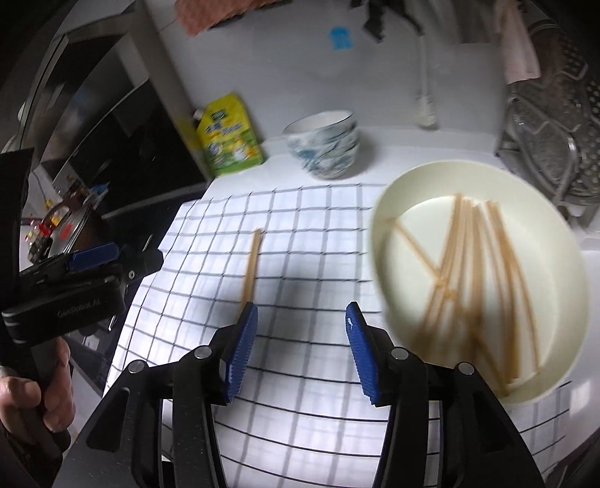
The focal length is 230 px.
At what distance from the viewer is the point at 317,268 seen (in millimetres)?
291

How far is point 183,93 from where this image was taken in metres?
0.368

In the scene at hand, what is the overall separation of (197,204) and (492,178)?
0.522 m

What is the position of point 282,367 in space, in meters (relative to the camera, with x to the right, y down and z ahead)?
(-0.020, 0.121, 0.229)

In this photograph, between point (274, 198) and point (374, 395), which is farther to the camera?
point (274, 198)

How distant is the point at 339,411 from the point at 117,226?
761 mm

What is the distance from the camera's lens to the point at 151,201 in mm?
552

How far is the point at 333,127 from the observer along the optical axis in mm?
294

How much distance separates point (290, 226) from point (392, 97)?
32.0 centimetres

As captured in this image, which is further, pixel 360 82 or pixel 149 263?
pixel 360 82

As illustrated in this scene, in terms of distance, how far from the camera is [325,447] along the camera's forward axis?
16.8 cm

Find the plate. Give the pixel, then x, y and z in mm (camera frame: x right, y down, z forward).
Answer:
(413, 195), at (145, -78, 267)

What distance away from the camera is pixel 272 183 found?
16.89 inches

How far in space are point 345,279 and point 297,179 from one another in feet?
0.758

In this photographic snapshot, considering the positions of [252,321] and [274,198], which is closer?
[252,321]

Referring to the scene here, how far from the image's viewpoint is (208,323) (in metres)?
0.282

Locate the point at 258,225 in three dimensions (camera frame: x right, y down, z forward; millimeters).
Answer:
(-68, -49, 362)

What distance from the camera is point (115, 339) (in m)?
0.304
